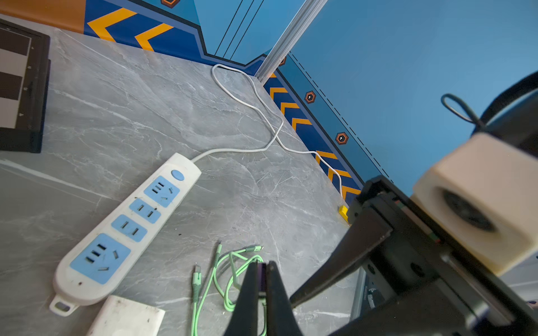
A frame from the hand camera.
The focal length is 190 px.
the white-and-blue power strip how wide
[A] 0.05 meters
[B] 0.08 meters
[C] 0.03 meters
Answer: [A]
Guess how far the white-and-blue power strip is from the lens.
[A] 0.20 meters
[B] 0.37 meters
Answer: [A]
